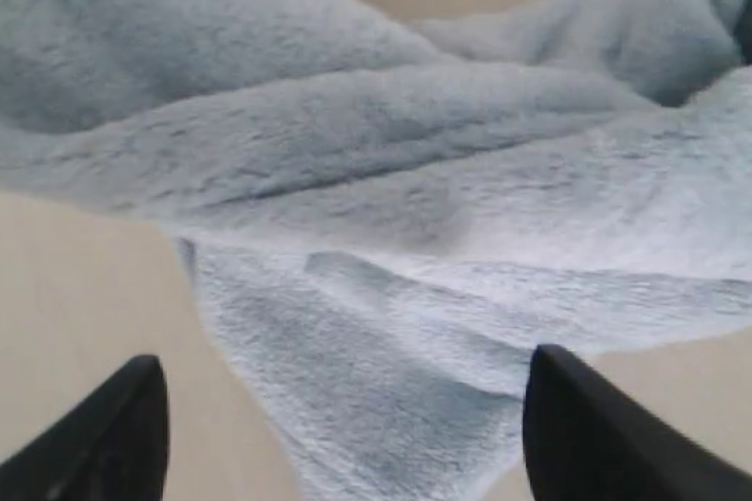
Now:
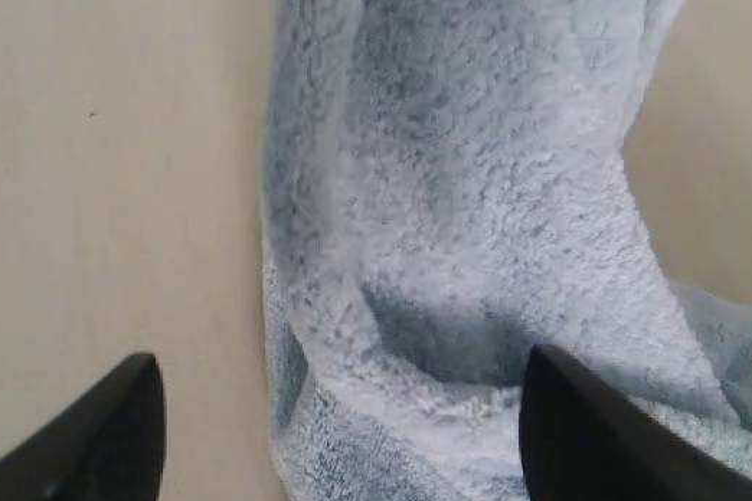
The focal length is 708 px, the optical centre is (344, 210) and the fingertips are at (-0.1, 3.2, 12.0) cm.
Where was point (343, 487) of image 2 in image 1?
[247, 333]
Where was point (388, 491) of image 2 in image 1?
[310, 325]
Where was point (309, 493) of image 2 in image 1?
[226, 350]
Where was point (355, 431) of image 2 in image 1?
[257, 286]
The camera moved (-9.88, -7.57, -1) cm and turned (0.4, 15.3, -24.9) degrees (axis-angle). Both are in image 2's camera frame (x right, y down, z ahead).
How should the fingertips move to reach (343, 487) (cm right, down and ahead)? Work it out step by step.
In image 1: (247, 333)
Lens distortion: small
Corrected for the turn = (247, 333) rotated by (-0.4, -15.3, 24.9) degrees = (-2, 249)
Shift in x = -2 − 343 = -345 px
Pixels from centre = -2 − 344 = -346 px
Depth = (focal length × move right − pixels from centre × move ahead) / shift = (708 × (-9.88) − (-346) × (-1)) / (-345) = (-6995.04 − 346) / (-345) = -7341.04 / (-345) = 21.3 cm
Right of the camera = (x − centre x) × depth / focal length = (343 − 344) × 21.3 / 708 = 0.0 cm
Down from the camera = (y − centre y) × depth / focal length = (487 − 210) × 21.3 / 708 = 8.3 cm
Offset = (right, down, depth) − fingertips = (0.0, 8.3, 21.3) − (-0.1, 3.2, 12.0) = (0.1, 5.1, 9.3) cm
Would the fingertips close on that exact spot? no
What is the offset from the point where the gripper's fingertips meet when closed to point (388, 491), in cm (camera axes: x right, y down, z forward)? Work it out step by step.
In image 1: (310, 325)
Lens distortion: small
Corrected for the turn = (310, 325) rotated by (-0.4, -15.3, 24.9) degrees = (69, 268)
Shift in x = 69 − 388 = -319 px
Pixels from centre = 69 − 344 = -275 px
Depth = (focal length × move right − pixels from centre × move ahead) / shift = (708 × (-9.88) − (-275) × (-1)) / (-319) = (-6995.04 − 275) / (-319) = -7270.04 / (-319) = 22.8 cm
Right of the camera = (x − centre x) × depth / focal length = (388 − 344) × 22.8 / 708 = 1.4 cm
Down from the camera = (y − centre y) × depth / focal length = (491 − 210) × 22.8 / 708 = 9.0 cm
Offset = (right, down, depth) − fingertips = (1.4, 9.0, 22.8) − (-0.1, 3.2, 12.0) = (1.5, 5.8, 10.8) cm
Would the fingertips close on that exact spot? no
